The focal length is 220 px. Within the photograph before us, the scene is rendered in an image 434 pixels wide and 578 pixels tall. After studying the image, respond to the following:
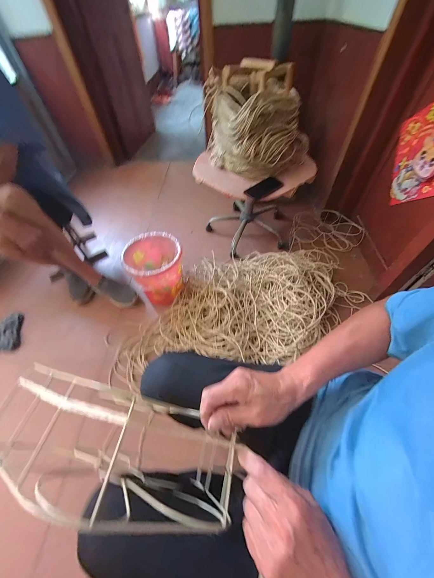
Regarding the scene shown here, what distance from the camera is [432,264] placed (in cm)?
80.4

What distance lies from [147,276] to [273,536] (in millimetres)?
758

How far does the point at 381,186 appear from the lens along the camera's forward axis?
3.611ft

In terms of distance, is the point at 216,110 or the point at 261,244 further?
the point at 261,244

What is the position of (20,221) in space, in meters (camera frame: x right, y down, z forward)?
(-0.610, -0.211, 0.685)

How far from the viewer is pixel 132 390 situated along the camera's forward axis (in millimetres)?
819

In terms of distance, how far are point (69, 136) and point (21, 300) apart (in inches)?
48.95

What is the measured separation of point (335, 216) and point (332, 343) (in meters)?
1.162

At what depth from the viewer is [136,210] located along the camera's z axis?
6.812ft

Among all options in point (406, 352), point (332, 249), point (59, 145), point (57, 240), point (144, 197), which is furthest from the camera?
point (144, 197)

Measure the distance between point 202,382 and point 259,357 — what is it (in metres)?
0.489

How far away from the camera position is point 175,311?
996 millimetres

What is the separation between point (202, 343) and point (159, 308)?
0.955 ft

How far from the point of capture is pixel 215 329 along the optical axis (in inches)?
35.09

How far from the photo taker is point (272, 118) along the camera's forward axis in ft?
2.434

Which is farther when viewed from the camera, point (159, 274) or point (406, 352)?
point (159, 274)

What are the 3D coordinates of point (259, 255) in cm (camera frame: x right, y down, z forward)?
(21.0, -16.4, 107.8)

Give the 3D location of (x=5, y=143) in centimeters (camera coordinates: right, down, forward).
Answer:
(-68.7, -47.5, 71.7)

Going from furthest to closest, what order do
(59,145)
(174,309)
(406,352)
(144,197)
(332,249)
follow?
(144,197)
(59,145)
(332,249)
(174,309)
(406,352)

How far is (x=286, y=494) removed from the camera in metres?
0.246

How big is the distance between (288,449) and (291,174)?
96.5cm

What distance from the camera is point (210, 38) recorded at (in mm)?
1156

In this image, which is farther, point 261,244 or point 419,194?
point 261,244
